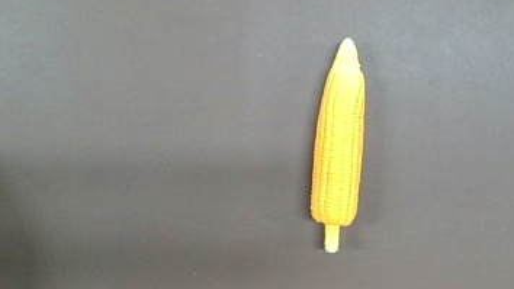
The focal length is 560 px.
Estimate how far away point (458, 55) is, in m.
0.56
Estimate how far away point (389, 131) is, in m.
0.57
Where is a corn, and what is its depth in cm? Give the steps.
Pixel: (340, 145)
Edges: (332, 252), (345, 40)
Size in pixels = √((345 - 332)² + (252 - 40)²) = 212 px
True size ≈ 20.9 cm
Distance from the camera = focal length · true size / size in pixels = 560 · 20.9 / 212 = 55.2 cm
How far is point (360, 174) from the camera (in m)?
0.58
